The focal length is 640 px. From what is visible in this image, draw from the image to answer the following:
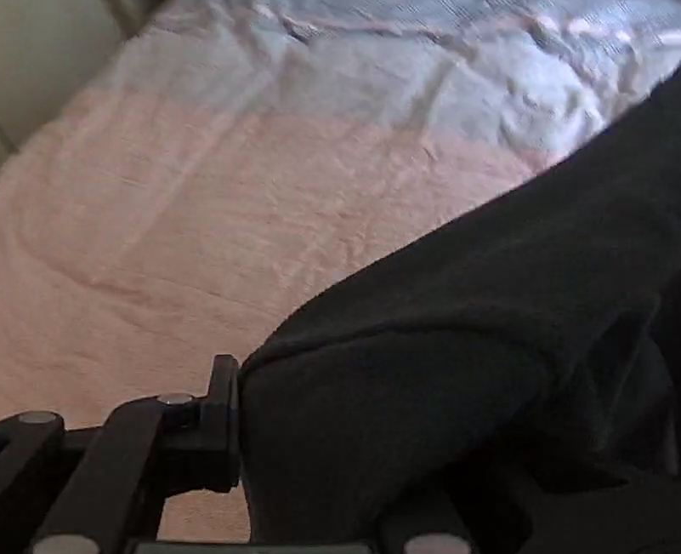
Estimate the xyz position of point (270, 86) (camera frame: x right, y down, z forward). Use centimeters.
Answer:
(-10.4, -29.1, 93.2)

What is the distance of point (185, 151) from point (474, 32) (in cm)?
46.1

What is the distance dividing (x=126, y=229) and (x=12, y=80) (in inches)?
56.76

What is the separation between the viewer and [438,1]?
0.938 m

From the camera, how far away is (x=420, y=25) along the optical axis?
91.0 centimetres

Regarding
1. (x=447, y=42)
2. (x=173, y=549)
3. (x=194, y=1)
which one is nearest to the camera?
(x=173, y=549)

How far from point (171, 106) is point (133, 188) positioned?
0.643ft

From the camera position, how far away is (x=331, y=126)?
0.821m

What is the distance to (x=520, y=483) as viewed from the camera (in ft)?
0.253

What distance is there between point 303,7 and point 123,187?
462 mm

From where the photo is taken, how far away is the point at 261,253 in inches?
27.79

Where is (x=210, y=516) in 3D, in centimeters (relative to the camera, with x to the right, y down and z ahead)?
(-10.5, 20.5, 50.2)

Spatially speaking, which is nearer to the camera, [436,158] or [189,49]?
[436,158]

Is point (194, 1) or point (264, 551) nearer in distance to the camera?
point (264, 551)

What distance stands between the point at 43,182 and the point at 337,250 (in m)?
0.569

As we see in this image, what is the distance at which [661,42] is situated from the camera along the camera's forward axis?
0.731 metres

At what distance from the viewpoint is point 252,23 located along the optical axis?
3.506 feet

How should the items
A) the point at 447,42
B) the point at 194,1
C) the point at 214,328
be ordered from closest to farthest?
the point at 214,328 → the point at 447,42 → the point at 194,1

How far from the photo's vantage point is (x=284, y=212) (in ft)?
2.427

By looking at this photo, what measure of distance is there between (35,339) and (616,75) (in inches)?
31.58

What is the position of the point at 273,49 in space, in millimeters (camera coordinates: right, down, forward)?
(-107, -378, 1002)

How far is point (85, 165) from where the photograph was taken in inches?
37.28
